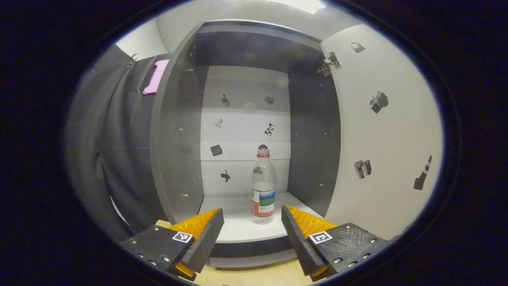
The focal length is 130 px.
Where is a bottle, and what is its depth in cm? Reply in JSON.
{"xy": [263, 185], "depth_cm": 27.4}
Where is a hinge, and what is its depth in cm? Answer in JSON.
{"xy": [327, 72], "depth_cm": 25.4}
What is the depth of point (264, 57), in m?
0.365
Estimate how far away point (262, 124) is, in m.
0.498
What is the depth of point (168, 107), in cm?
17.0
